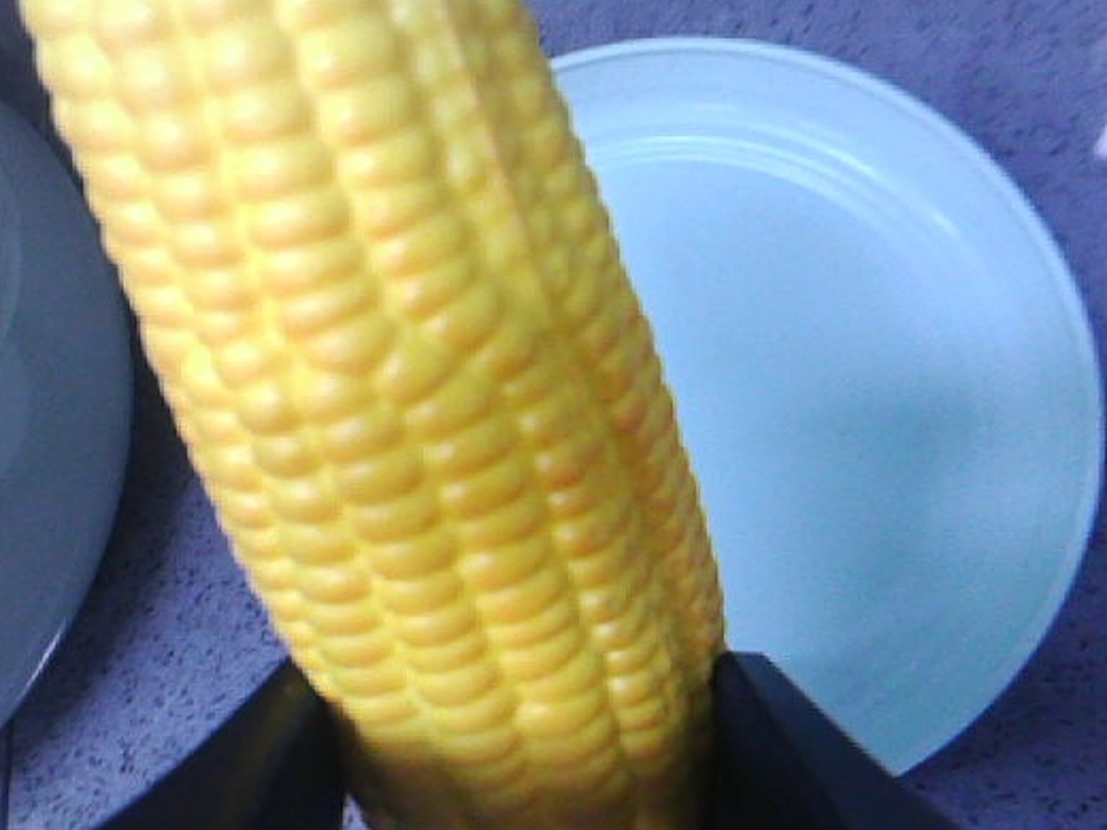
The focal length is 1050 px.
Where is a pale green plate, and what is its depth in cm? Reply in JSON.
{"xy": [878, 411], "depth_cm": 25.7}
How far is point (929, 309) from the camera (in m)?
0.259
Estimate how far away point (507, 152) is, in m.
0.083
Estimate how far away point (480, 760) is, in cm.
10.0
